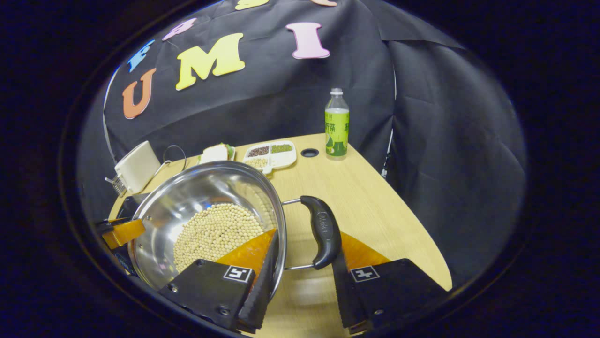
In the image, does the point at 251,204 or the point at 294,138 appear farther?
the point at 294,138

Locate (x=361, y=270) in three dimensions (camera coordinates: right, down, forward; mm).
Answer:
(35, 64, 65)

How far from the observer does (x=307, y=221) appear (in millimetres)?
253

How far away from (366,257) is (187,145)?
2.729 ft

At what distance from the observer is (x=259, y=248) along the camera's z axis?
0.10 metres

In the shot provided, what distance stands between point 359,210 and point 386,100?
2.274ft

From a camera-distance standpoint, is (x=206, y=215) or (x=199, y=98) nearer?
(x=206, y=215)

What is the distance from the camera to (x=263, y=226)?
0.618 feet

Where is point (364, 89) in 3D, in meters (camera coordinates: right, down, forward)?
(0.304, -0.456, 0.580)

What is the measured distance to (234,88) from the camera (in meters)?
0.51

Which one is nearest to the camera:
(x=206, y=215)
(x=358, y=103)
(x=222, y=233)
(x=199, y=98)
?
(x=222, y=233)

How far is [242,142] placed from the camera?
0.68 metres

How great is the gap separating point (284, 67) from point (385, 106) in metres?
0.54

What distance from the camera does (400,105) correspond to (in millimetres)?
557

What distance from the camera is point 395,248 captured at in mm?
177

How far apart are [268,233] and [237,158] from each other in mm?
407

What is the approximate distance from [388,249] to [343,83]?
2.369 ft

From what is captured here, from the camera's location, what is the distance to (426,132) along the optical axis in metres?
0.46

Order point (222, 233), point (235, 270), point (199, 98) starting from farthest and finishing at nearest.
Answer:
point (199, 98), point (222, 233), point (235, 270)

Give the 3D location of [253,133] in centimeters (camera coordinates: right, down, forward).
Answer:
(-22.6, -21.1, 66.1)

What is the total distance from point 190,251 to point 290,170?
312 millimetres

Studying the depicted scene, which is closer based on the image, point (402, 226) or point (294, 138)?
point (402, 226)

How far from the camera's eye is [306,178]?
0.36m
